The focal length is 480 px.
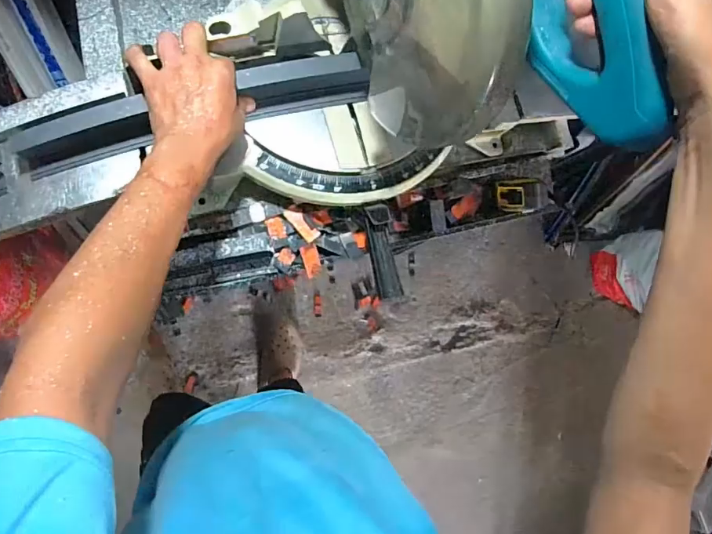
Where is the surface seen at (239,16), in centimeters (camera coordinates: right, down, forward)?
(-9.8, -24.4, 41.2)

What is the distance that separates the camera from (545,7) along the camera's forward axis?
0.280 m

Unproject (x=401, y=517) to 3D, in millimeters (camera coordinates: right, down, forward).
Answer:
(43, 185, 330)

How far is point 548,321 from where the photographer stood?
5.157 ft

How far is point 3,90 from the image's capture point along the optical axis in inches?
28.67

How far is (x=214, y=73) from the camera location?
0.396 m

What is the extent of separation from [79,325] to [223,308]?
1112 millimetres

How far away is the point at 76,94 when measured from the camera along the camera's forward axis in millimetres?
442

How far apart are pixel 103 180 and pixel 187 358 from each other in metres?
0.941

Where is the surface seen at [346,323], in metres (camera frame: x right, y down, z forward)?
(-0.027, 0.165, 1.421)

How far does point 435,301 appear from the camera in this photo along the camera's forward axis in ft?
4.933

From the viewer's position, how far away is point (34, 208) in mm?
423

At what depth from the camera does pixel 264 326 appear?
51.84 inches

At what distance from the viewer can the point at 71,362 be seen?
22.0cm
